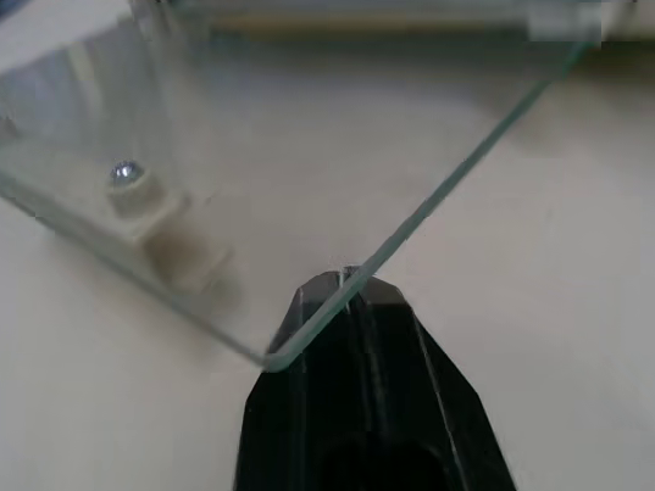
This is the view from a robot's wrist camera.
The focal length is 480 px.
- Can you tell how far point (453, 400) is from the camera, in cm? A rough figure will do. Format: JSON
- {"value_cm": 6}
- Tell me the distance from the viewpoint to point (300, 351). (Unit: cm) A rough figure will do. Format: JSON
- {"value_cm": 7}
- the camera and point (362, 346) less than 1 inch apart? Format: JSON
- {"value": false}
